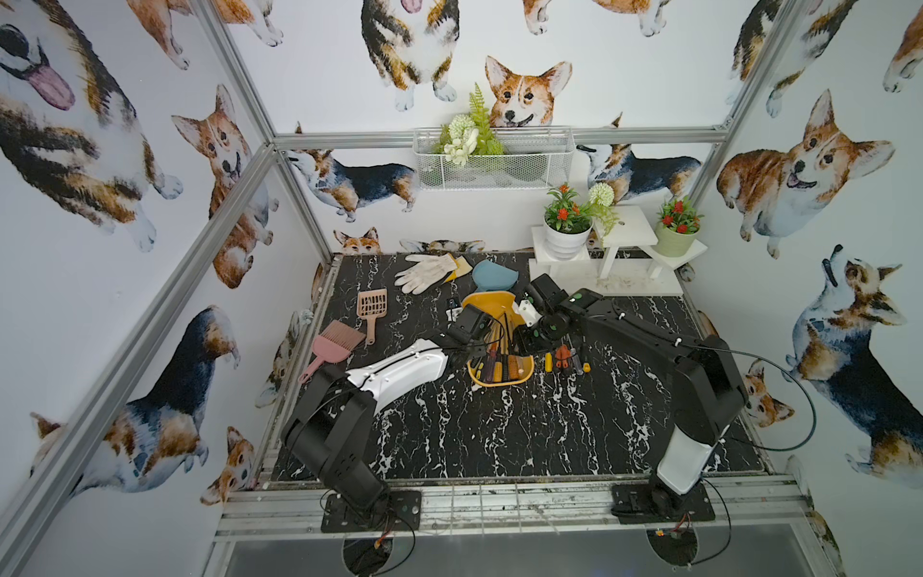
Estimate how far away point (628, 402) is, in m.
0.907
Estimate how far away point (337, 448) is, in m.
0.442
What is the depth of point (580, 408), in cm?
89.6
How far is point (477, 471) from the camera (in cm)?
80.6
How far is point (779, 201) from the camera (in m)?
0.829
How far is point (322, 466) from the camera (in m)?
0.442
